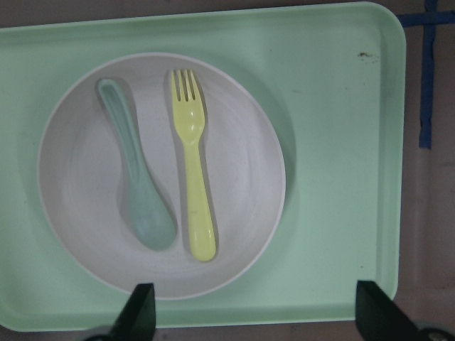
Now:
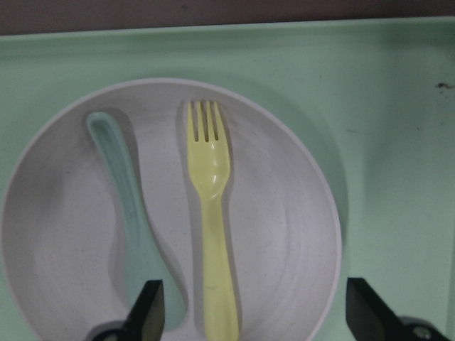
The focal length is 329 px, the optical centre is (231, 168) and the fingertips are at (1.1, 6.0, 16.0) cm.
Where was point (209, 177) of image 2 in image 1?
[189, 129]
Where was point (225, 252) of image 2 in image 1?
[203, 186]
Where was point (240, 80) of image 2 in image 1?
[210, 54]
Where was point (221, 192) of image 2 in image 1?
[198, 139]
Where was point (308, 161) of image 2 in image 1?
[260, 112]
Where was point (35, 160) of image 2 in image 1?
[61, 118]
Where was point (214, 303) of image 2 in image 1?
[196, 225]
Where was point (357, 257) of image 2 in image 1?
[304, 190]
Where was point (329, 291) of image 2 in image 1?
[278, 210]
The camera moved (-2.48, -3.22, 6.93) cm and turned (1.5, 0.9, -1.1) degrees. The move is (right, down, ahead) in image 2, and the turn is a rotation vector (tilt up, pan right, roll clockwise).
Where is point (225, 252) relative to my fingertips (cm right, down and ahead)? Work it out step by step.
Match in image 1: (203, 186)
Lens distortion: small
Without the rotation = (203, 186) rotated by (-1.5, -0.9, 1.1) degrees = (197, 194)
Disparity in y = 194 − 252 = -58 px
Pixels from centre = 194 − 168 = 26 px
Depth = (focal length × move down − pixels from centre × move ahead) / disparity = (329 × (-3.22) − 26 × 6.93) / (-58) = (-1059.38 − 180.18) / (-58) = -1239.56 / (-58) = 21.4 cm
Right of the camera = (x − centre x) × depth / focal length = (225 − 231) × 21.4 / 329 = -0.4 cm
Down from the camera = (y − centre y) × depth / focal length = (252 − 168) × 21.4 / 329 = 5.5 cm
From the fingertips = (right, down, depth) − fingertips = (-0.4, 5.5, 21.4) − (1.1, 6.0, 16.0) = (-1.5, -0.5, 5.4) cm
Between the fingers? no
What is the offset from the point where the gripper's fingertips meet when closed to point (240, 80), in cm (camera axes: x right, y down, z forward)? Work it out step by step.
Match in image 1: (210, 54)
Lens distortion: small
Without the rotation = (210, 54) rotated by (-1.5, -0.9, 1.1) degrees = (207, 63)
Disparity in x = 207 − 240 = -33 px
Pixels from centre = 207 − 231 = -24 px
Depth = (focal length × move right − pixels from centre × move ahead) / disparity = (329 × (-2.48) − (-24) × 6.93) / (-33) = (-815.92 − (-166.32)) / (-33) = -649.6 / (-33) = 19.7 cm
Right of the camera = (x − centre x) × depth / focal length = (240 − 231) × 19.7 / 329 = 0.5 cm
Down from the camera = (y − centre y) × depth / focal length = (80 − 168) × 19.7 / 329 = -5.3 cm
From the fingertips = (right, down, depth) − fingertips = (0.5, -5.3, 19.7) − (1.1, 6.0, 16.0) = (-0.6, -11.3, 3.7) cm
Between the fingers? no
